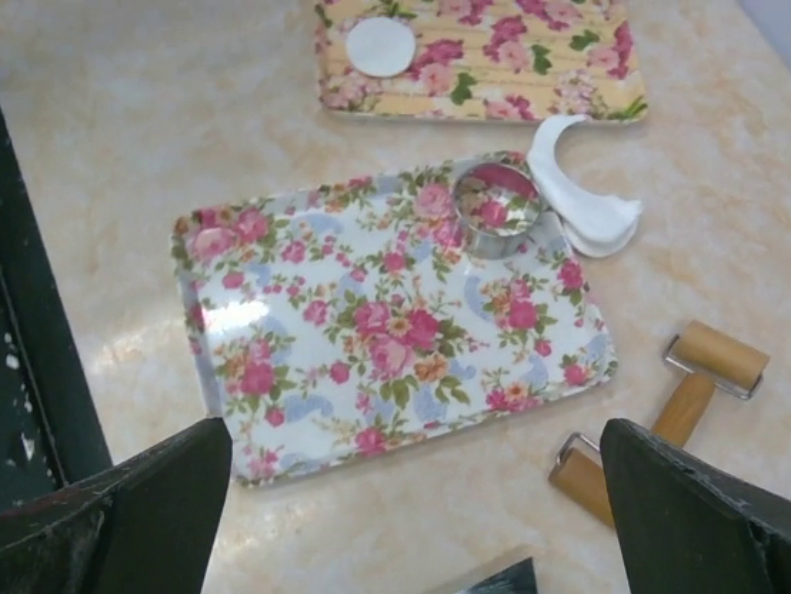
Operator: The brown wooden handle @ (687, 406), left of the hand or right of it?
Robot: right
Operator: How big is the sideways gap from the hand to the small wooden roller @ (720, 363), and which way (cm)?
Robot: right 21.8 centimetres
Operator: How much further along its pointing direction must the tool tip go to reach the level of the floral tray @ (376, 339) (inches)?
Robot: 8.6 inches
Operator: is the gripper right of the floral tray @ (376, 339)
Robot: yes
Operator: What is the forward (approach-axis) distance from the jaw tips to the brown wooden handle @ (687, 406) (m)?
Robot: 0.173 metres
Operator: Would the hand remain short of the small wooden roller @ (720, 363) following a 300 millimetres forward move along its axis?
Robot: no
